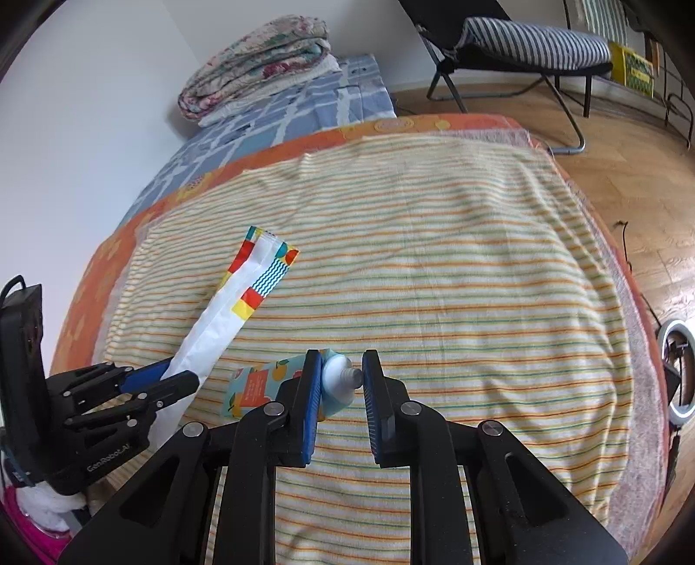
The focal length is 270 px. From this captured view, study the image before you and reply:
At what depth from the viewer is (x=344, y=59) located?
1.021m

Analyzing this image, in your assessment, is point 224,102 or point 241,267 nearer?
point 241,267

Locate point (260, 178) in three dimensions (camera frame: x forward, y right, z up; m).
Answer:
(0.326, -0.109, 0.148)

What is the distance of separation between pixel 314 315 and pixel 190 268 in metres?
0.178

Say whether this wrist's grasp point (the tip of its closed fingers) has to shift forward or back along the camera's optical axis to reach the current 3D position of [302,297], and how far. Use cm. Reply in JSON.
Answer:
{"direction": "forward", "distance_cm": 7.3}

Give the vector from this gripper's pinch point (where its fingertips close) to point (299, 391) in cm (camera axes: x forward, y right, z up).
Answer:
(-4.0, -1.6, 0.0)

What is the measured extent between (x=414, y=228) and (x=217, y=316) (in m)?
0.166

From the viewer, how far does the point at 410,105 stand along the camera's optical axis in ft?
3.532

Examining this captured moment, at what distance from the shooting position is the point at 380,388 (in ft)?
0.299

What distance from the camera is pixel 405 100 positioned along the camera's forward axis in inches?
44.56

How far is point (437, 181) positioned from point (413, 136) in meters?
0.101

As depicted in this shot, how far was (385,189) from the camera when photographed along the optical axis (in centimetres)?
24.2

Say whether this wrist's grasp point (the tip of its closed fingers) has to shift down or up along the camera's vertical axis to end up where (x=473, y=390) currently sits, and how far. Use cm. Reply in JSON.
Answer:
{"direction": "down", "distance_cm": 2.2}

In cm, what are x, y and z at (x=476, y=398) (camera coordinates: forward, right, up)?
(13.1, 7.7, -6.3)

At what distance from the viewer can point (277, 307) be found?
0.204 metres

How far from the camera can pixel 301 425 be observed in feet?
0.242

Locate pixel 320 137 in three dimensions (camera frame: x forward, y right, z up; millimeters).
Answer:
(388, -35, 248)

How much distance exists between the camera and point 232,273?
0.617 ft

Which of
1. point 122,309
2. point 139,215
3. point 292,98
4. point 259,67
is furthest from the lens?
point 259,67

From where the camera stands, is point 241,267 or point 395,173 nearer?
point 241,267

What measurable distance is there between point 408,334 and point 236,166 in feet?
1.408

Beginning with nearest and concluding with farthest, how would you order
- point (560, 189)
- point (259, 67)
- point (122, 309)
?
point (560, 189)
point (122, 309)
point (259, 67)

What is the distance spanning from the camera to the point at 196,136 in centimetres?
97.0

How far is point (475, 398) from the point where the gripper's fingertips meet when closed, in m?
0.081

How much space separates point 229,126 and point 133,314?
0.818 meters

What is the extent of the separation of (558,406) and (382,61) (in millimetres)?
1663

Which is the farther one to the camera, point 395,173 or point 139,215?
point 139,215
